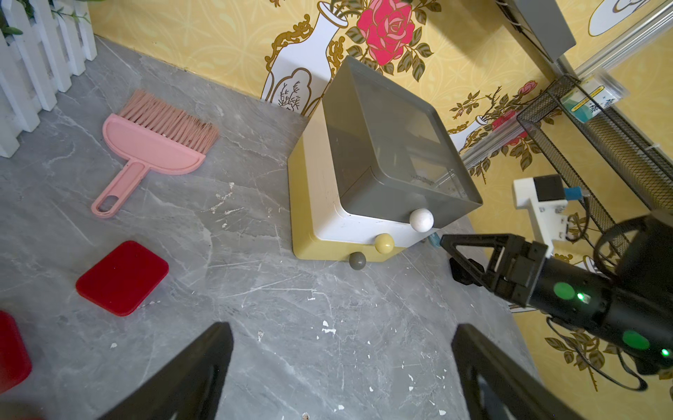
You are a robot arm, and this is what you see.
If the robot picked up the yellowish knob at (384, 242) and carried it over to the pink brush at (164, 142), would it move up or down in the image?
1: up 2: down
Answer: 1: up
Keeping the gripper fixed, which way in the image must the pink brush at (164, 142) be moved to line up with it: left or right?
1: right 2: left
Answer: 1: right
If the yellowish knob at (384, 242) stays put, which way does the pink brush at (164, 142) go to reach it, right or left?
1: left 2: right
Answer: 2: right
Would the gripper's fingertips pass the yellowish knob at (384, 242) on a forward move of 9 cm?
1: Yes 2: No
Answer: 2: No
